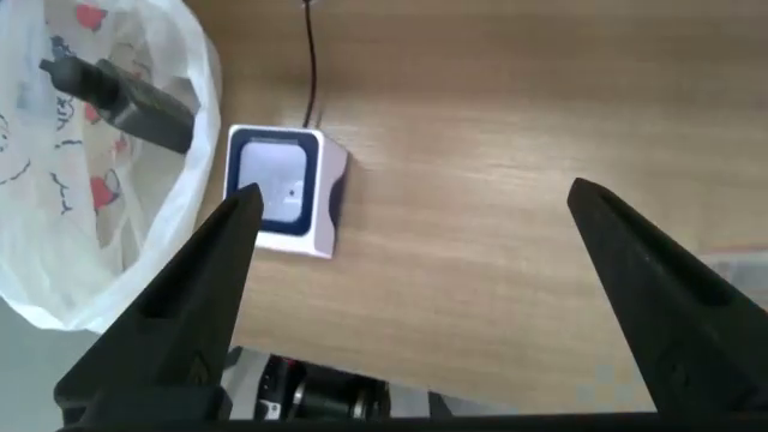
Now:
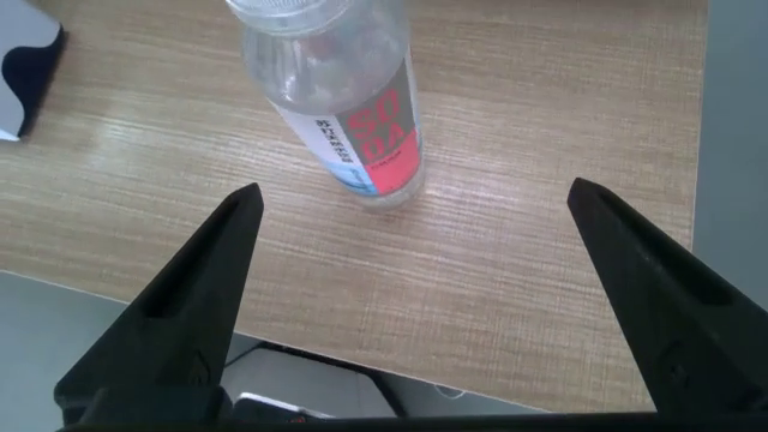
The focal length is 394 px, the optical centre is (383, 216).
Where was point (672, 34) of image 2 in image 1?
out of view
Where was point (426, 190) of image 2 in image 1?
hidden
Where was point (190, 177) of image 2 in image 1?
[489, 281]
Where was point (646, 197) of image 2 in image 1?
out of view
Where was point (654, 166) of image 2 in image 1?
out of view
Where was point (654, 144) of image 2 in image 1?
out of view
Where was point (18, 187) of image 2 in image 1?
[330, 295]
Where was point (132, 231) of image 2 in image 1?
[447, 330]
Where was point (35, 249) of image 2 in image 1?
[362, 348]
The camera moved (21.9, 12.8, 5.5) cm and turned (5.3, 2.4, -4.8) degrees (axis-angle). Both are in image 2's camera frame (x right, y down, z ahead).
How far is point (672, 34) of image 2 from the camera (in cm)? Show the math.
Match in image 1: out of view, so can't triangulate
Depth by eye ≈ 27.6 cm
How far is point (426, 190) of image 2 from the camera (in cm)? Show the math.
Match in image 1: hidden, so can't triangulate
Depth by eye ≈ 26.9 cm
